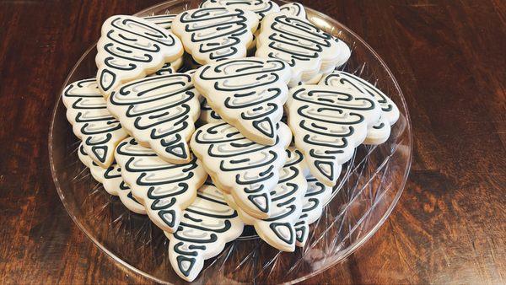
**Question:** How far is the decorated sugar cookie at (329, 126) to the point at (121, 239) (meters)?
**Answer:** Around 0.203 m

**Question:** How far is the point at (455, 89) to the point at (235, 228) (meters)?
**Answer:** Around 0.321 m

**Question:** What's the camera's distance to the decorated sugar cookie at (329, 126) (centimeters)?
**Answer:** Around 64.7 cm

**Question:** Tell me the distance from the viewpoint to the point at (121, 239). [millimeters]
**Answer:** Around 636 mm

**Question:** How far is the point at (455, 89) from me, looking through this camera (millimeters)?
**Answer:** Around 801 mm

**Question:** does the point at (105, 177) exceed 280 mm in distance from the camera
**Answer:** Yes

